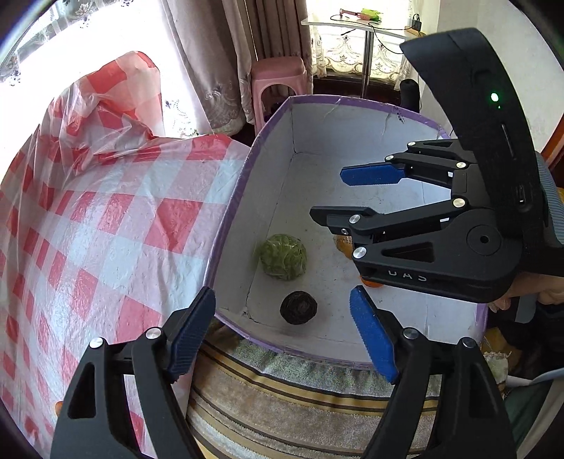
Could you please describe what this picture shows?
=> A black gripper device with blue pads is seen over a pale grey container with a purple rim holding a green round item, a dark round item and some partly hidden orange items, beside a red-and-white checked cloth, with a pink stool and curtains in the background.
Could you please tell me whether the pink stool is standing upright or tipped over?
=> The pink stool is standing upright.
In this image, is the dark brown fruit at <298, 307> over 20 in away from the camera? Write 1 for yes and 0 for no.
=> 0
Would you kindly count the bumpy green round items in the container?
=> There is one bumpy green round item in the container.
